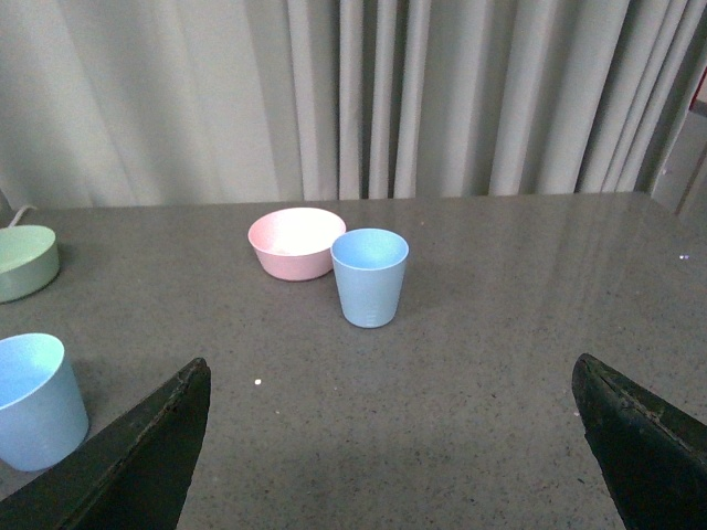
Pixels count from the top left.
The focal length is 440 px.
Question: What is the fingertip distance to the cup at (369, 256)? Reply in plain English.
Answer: 371 millimetres from the fingertips.

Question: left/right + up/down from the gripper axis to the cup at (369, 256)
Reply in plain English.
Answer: Go 7 millimetres right and 153 millimetres down.

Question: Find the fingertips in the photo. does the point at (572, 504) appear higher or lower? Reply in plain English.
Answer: The point at (572, 504) is lower in the photo.

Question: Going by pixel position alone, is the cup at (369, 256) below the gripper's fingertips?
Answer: No.

